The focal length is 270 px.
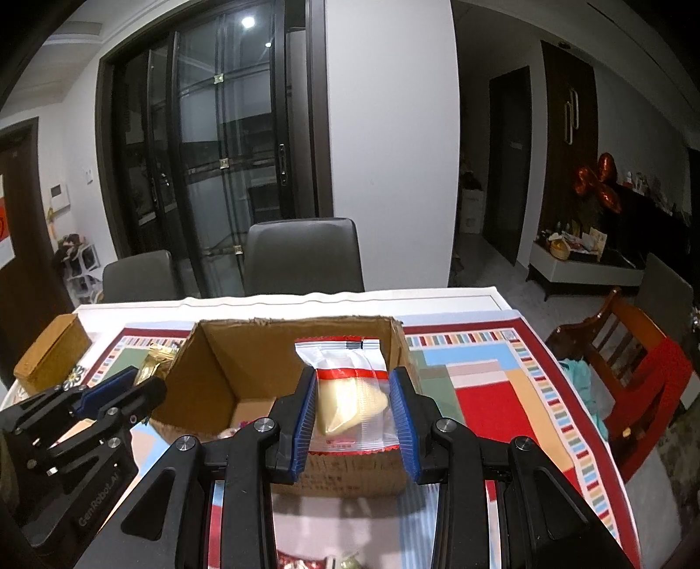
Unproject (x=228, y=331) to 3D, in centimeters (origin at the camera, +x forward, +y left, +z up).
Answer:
(28.7, 14.5, -3.5)

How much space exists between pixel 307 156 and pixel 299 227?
58.3cm

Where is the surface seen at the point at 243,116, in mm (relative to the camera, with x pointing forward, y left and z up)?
(1049, 559, 938)

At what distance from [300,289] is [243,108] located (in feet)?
3.395

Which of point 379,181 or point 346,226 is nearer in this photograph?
point 346,226

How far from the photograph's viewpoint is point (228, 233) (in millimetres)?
1407

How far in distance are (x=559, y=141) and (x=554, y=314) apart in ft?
4.764

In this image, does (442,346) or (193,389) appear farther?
(442,346)

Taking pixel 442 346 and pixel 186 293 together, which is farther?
pixel 186 293

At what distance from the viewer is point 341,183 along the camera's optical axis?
114.8 cm

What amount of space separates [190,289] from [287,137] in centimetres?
124.7

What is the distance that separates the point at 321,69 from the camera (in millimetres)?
860

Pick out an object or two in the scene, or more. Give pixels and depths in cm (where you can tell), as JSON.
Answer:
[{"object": "red wooden chair", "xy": [630, 363]}, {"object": "pale pastry", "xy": [346, 385], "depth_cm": 11.2}]

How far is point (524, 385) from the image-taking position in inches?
14.16

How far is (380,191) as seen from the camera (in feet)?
3.814

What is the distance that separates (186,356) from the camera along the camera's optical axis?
24.6 centimetres

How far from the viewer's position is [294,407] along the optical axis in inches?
3.29

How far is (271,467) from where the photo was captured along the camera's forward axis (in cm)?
6.0
